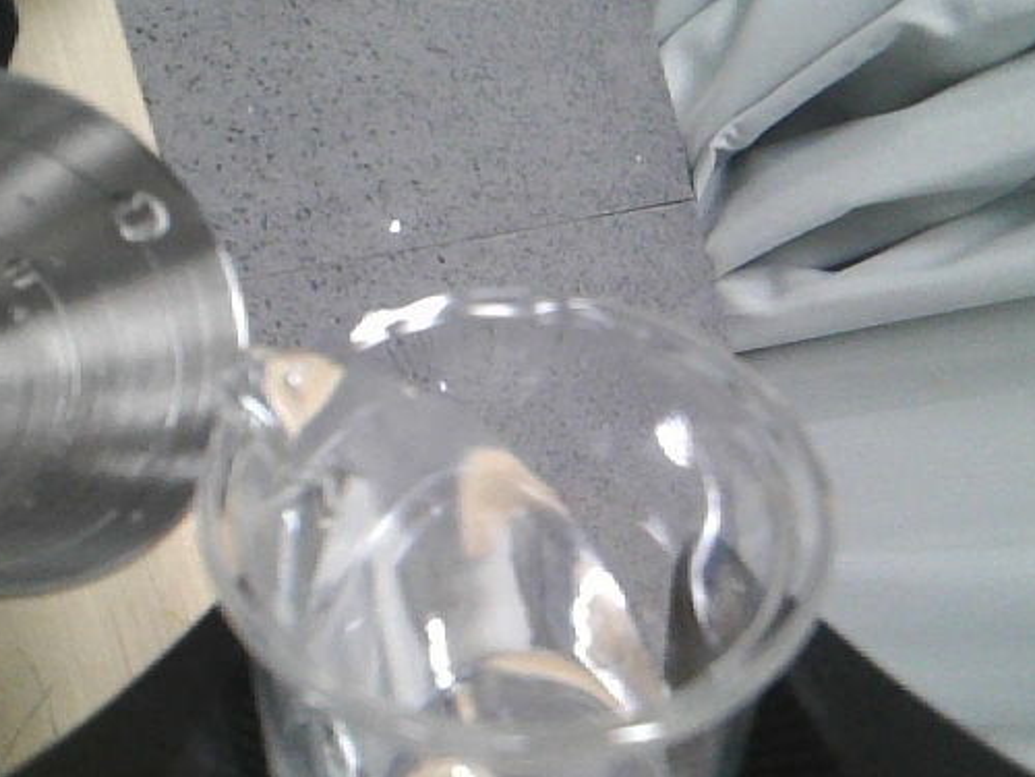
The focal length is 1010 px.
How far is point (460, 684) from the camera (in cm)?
10.3
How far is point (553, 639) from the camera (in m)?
0.106
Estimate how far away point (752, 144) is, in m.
0.528
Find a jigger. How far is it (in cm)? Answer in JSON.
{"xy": [38, 311], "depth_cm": 10.8}
